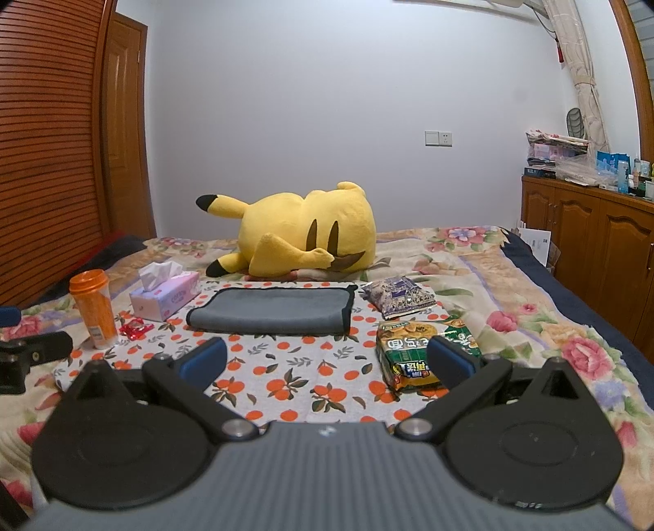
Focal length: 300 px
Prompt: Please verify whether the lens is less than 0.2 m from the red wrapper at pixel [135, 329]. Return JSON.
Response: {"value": false}

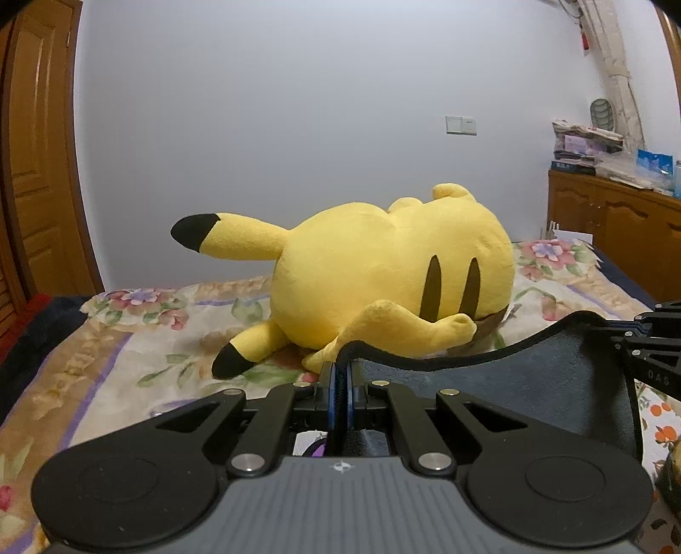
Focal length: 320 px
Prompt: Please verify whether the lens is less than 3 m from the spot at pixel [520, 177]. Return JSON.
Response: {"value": true}

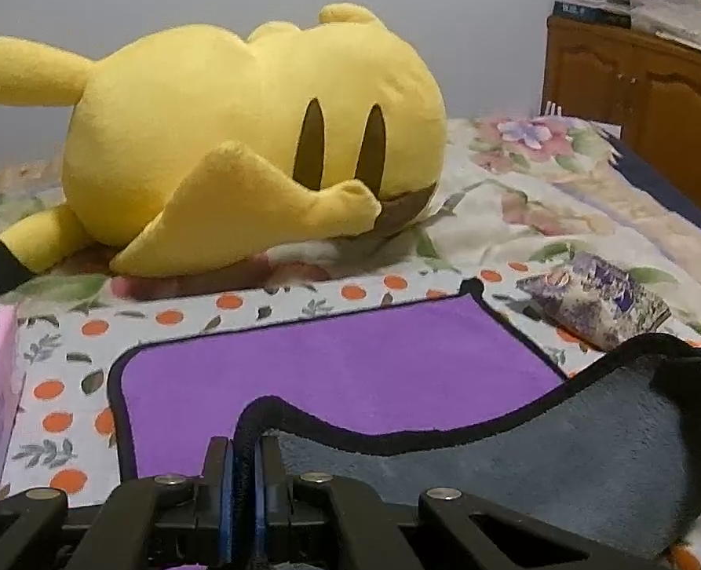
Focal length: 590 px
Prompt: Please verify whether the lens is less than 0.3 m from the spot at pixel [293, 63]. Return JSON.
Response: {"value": false}

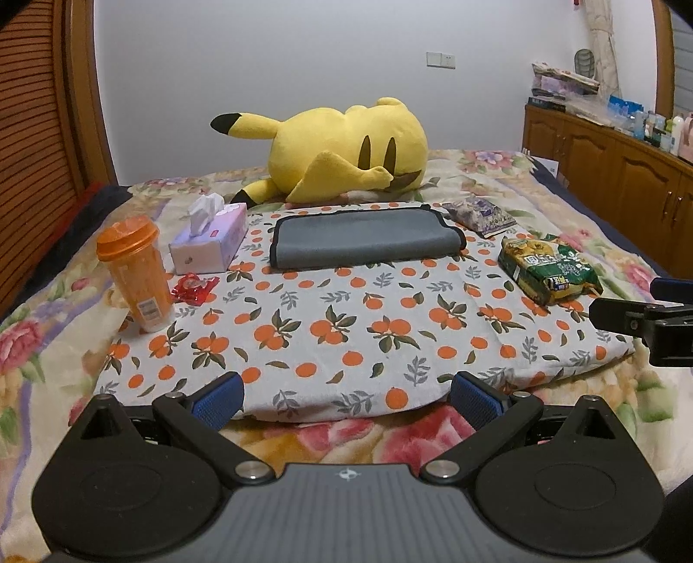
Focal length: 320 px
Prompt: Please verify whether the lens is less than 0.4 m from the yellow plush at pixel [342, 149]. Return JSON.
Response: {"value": false}

